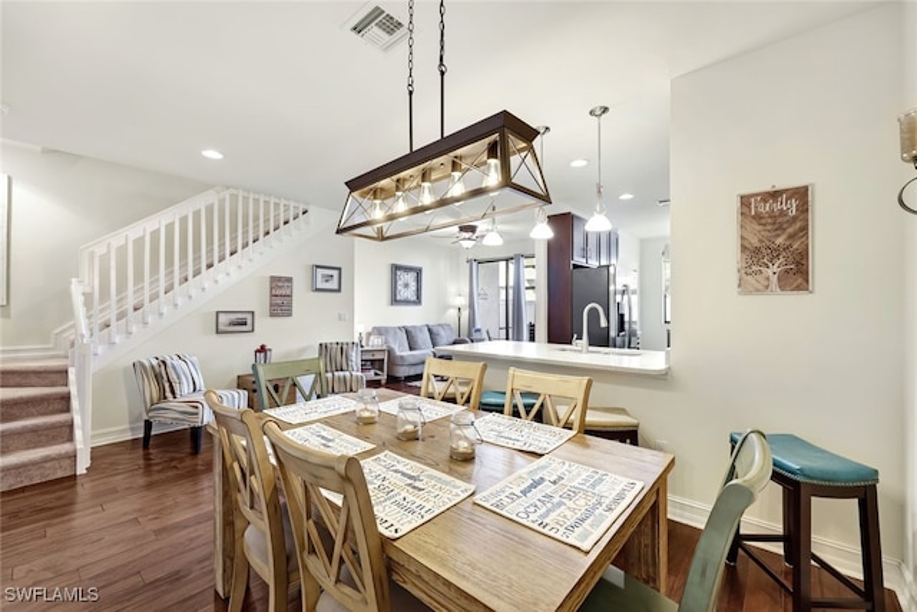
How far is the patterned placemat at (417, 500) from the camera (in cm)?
114.5
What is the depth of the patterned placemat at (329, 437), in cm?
158.7
